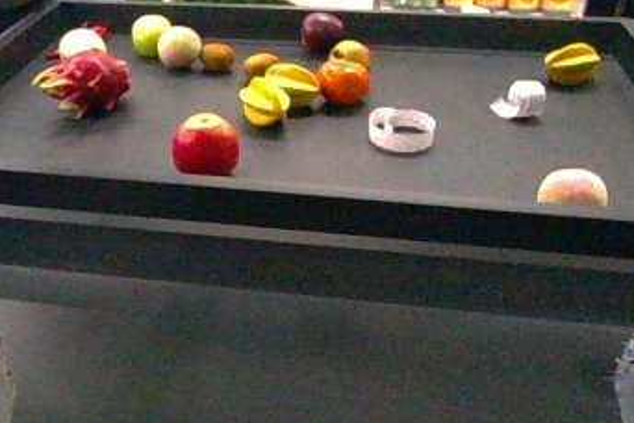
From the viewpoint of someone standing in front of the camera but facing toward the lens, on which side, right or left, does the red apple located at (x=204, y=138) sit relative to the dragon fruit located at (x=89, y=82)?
Left
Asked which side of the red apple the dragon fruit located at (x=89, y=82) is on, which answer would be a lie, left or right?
Right
